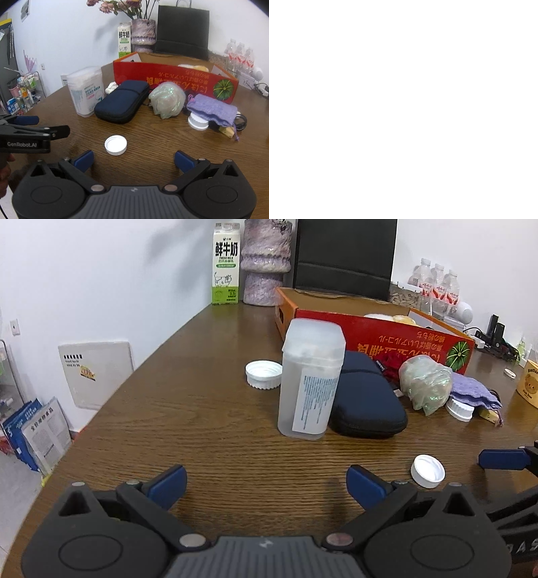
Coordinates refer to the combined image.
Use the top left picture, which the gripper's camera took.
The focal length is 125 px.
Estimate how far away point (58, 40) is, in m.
0.838
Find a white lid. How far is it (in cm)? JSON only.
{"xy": [198, 121], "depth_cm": 19.1}
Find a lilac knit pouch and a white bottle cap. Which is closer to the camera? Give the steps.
Lilac knit pouch: pixel (212, 109), depth ≈ 18.9 cm
White bottle cap: pixel (116, 144), depth ≈ 16.6 cm
Depths: 16.6 < 18.9
Closer: white bottle cap
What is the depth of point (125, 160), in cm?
15.7
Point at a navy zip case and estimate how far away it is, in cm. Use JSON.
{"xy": [121, 102], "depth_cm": 21.8}
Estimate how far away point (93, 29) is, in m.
0.687
